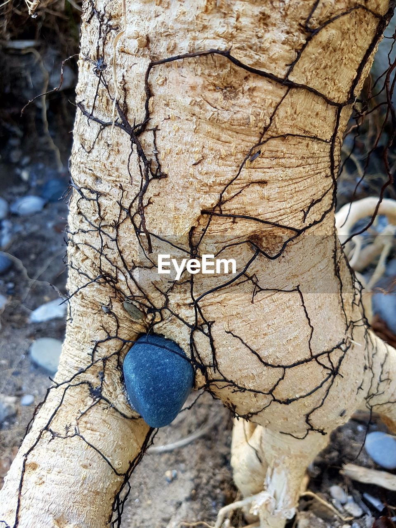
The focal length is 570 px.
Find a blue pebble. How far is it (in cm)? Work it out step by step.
Location: (156, 378)
Edge pixels: (152, 334), (162, 426)
Size in pixels = √((162 − 152)² + (426 − 334)²) = 93 px
Actual size ≈ 5.2 cm
Depth = focal length × actual size ÷ size in pixels = 570 × 5.2 ÷ 93 = 31.9 cm
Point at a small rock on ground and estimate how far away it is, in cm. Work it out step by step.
Location: (46, 353)
Edge pixels: (41, 337), (54, 373)
Size in pixels = √((54 − 41)² + (373 − 337)²) = 38 px
Actual size ≈ 3.5 cm
Depth = focal length × actual size ÷ size in pixels = 570 × 3.5 ÷ 38 = 52.5 cm
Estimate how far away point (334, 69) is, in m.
0.286
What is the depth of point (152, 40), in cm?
27.8
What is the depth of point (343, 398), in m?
0.344
